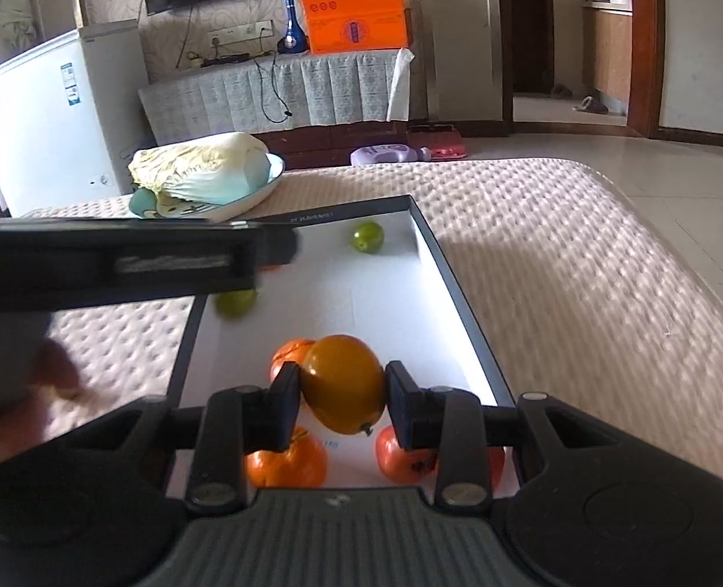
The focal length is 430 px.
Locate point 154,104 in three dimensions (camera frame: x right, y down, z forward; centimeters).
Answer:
(-92.6, -84.4, 163.1)

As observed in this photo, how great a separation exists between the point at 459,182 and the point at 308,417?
353 mm

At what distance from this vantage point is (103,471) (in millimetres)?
56

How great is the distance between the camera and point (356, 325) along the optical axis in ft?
0.990

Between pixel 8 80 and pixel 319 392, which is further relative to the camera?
pixel 8 80

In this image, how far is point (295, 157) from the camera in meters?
1.762

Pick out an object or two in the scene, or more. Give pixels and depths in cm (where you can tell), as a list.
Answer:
- green fruit (368, 237): 36.2 cm
- yellow-orange fruit (342, 391): 12.5 cm
- blue bowl (218, 204)
- tangerine (285, 460)
- red fruit (406, 460)

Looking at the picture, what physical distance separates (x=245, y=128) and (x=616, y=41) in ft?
8.212

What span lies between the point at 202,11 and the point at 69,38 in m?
0.745

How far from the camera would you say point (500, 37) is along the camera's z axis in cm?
172.7

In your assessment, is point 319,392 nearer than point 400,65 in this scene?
Yes

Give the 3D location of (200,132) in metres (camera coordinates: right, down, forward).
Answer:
(-0.718, -0.715, 1.725)

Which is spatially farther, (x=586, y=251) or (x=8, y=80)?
(x=8, y=80)

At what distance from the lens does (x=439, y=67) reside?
1.848m

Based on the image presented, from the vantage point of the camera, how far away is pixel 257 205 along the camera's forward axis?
480mm

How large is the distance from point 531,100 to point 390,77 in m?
1.614

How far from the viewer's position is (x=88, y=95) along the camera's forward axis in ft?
4.543

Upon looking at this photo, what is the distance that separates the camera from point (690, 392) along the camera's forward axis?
0.212m
